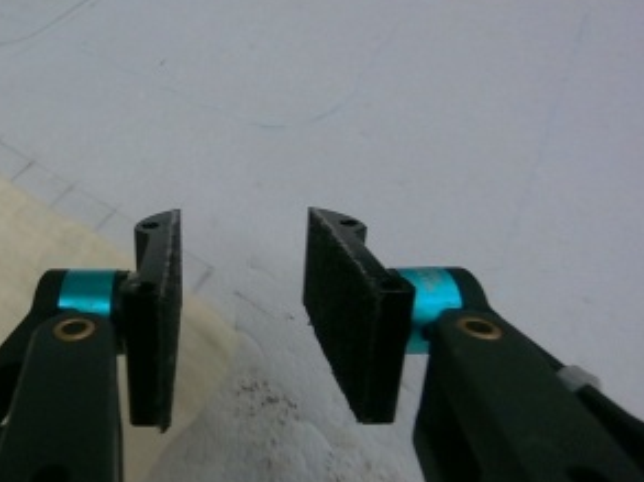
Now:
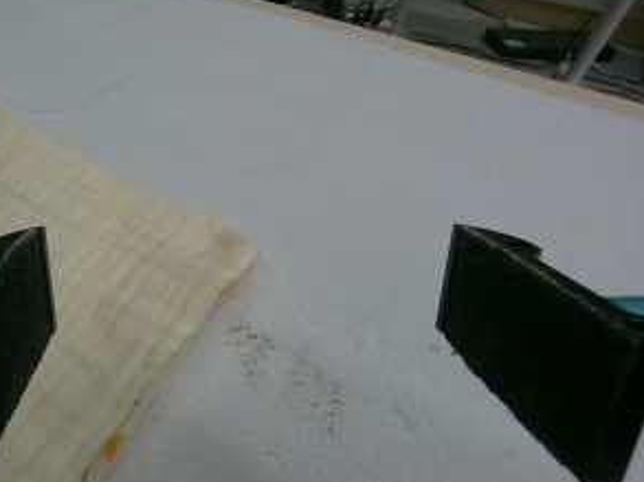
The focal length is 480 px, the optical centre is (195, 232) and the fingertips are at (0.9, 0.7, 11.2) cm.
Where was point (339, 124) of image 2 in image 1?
[393, 48]
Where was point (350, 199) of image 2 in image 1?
[409, 168]
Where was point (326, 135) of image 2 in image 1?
[374, 66]
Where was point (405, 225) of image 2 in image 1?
[487, 210]
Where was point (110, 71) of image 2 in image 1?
out of view
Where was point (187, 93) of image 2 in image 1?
[184, 8]
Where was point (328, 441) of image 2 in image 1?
out of view
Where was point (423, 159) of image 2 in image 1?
[510, 103]
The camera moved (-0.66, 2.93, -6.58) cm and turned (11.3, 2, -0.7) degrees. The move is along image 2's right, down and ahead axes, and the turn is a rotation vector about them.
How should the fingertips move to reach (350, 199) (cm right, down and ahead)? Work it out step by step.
Match in image 1: (409, 168)
Lens distortion: small
With the camera's turn undone = (409, 168) rotated by (-11.3, -2, 0.7) degrees = (388, 266)
Parallax in y = 266 - 199 = 67 px
Pixels from centre = 266 - 232 = 34 px
Depth = (focal length * move down - pixels from centre * move ahead) / parallax = (480 * 2.93 - 34 * (-6.58)) / 67 = (1406.4 - (-223.72)) / 67 = 1630.12 / 67 = 24.3 cm
Right of the camera = (x - centre x) * depth / focal length = (350 - 195) * 24.3 / 480 = 7.8 cm
Down from the camera = (y - centre y) * depth / focal length = (199 - 232) * 24.3 / 480 = -1.7 cm
From the fingertips = (right, down, depth) - fingertips = (7.8, -1.7, 24.3) - (0.9, 0.7, 11.2) = (6.9, -2.4, 13.1) cm
Between the fingers? no
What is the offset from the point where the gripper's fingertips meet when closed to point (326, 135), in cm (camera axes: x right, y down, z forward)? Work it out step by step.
Match in image 1: (374, 66)
Lens distortion: small
With the camera's turn undone = (374, 66) rotated by (-11.3, -2, 0.7) degrees = (349, 170)
Parallax in y = 170 - 135 = 35 px
Pixels from centre = 170 - 232 = -62 px
Depth = (focal length * move down - pixels from centre * move ahead) / parallax = (480 * 2.93 - (-62) * (-6.58)) / 35 = (1406.4 - 407.96) / 35 = 998.44 / 35 = 28.5 cm
Right of the camera = (x - centre x) * depth / focal length = (326 - 195) * 28.5 / 480 = 7.8 cm
Down from the camera = (y - centre y) * depth / focal length = (135 - 232) * 28.5 / 480 = -5.8 cm
From the fingertips = (right, down, depth) - fingertips = (7.8, -5.8, 28.5) - (0.9, 0.7, 11.2) = (6.9, -6.5, 17.3) cm
Between the fingers? no
